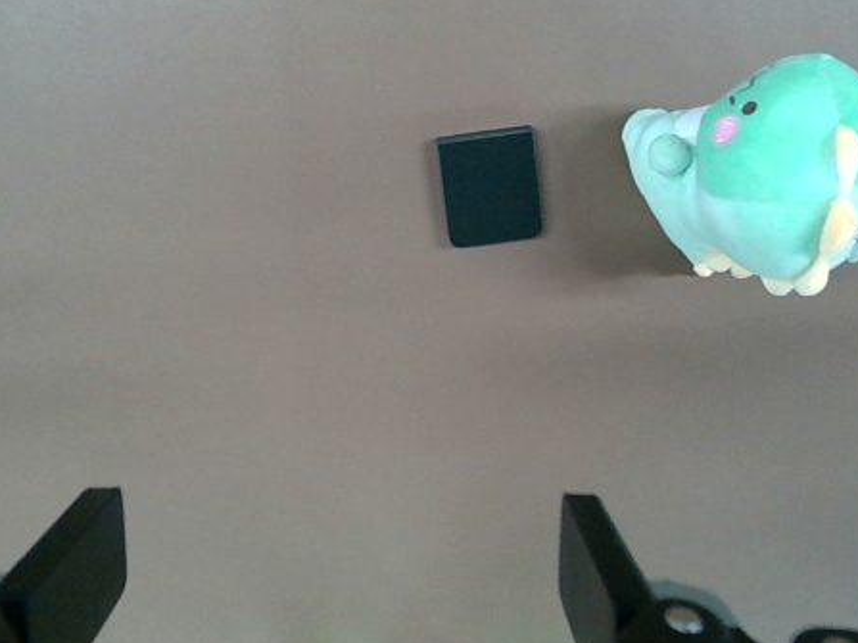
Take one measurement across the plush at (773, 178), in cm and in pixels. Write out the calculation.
True size ~ 12.3 cm
Edge pixels: (741, 86), (815, 294)
Size in the image = sqrt((815 - 741)**2 + (294 - 86)**2) = 221 px
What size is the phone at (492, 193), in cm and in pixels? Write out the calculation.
True size ~ 8.7 cm
Edge pixels: (484, 130), (499, 243)
Size in the image = sqrt((499 - 484)**2 + (243 - 130)**2) = 114 px
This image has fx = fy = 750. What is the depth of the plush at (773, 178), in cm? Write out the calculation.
Depth = focal length * true size / size in the image = 750 * 12.3 / 221 = 41.7 cm
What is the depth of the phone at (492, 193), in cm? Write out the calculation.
Depth = focal length * true size / size in the image = 750 * 8.7 / 114 = 57.2 cm
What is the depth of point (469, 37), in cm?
54.3
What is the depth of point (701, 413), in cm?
60.8
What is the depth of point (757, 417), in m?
0.609
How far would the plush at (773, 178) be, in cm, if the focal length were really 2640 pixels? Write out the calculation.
Depth = focal length * true size / size in the image = 2640 * 12.3 / 221 = 146.9 cm
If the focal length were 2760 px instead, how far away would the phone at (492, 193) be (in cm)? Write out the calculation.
Depth = focal length * true size / size in the image = 2760 * 8.7 / 114 = 210.6 cm
